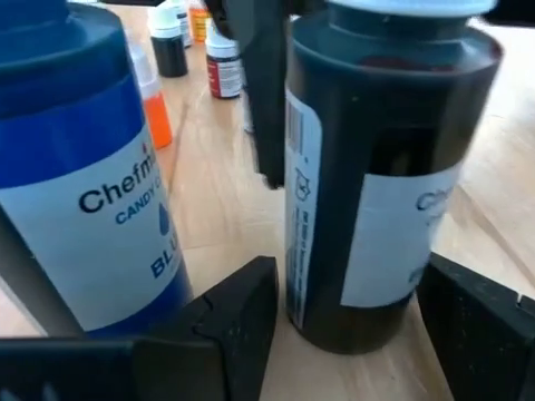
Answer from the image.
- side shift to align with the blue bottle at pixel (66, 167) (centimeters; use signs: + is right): -4.6
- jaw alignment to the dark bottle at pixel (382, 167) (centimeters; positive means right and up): 0.1, 4.0
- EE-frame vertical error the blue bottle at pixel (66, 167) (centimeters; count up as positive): 4.2
